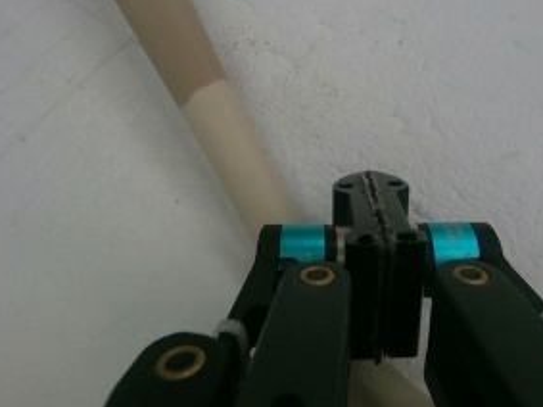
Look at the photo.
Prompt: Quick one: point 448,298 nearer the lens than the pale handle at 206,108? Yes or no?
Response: Yes.

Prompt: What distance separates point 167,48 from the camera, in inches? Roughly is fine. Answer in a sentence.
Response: The depth of point 167,48 is 5 in.

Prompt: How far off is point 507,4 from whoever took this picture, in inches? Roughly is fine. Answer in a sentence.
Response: Along the camera's viewing axis, point 507,4 is 5 in out.

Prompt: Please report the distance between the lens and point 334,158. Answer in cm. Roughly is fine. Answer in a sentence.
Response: Along the camera's viewing axis, point 334,158 is 12 cm out.

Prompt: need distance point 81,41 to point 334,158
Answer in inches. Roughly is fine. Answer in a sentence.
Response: The segment joining point 81,41 and point 334,158 has a length of 4 in.

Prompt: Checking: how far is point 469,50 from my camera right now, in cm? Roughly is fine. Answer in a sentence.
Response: Relative to the camera, point 469,50 sits at a depth of 13 cm.

